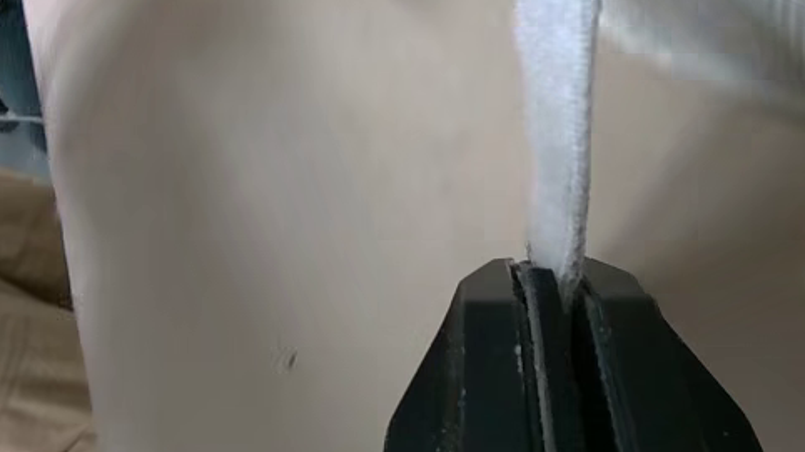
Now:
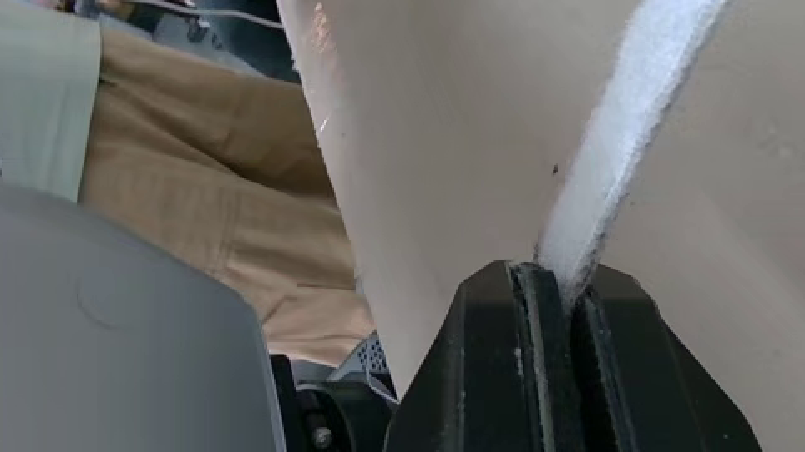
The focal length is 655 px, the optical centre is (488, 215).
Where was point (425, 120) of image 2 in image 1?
[165, 313]
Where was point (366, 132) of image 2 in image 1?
[109, 317]
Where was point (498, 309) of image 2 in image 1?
on the gripper
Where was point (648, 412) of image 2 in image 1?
on the gripper
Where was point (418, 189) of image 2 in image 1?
[153, 389]
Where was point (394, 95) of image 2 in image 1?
[140, 281]
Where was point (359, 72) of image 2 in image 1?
[109, 249]
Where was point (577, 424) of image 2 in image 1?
on the gripper
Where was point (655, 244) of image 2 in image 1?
out of view
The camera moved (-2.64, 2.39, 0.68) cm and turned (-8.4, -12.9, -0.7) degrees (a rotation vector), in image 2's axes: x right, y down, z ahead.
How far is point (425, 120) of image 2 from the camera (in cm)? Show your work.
Match in image 1: (165, 313)
Lens distortion: small
Corrected for the turn = (165, 313) rotated by (8.4, 12.9, 0.7) degrees = (334, 209)
Disparity in x = 334 - 425 = -91 px
Pixels from centre = 334 - 488 = -154 px
Depth = (focal length * move right - pixels from centre * move ahead) / disparity = (655 * (-2.64) - (-154) * 0.68) / (-91) = (-1729.2 - (-104.72)) / (-91) = -1624.48 / (-91) = 17.9 cm
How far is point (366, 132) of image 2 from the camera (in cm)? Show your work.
Match in image 1: (109, 317)
Lens distortion: small
Corrected for the turn = (109, 317) rotated by (8.4, 12.9, 0.7) degrees = (288, 212)
Disparity in y = 212 - 132 = 80 px
Pixels from centre = 212 - 215 = -3 px
Depth = (focal length * move down - pixels from centre * move ahead) / disparity = (655 * 2.39 - (-3) * 0.68) / 80 = (1565.45 - (-2.04)) / 80 = 1567.49 / 80 = 19.6 cm
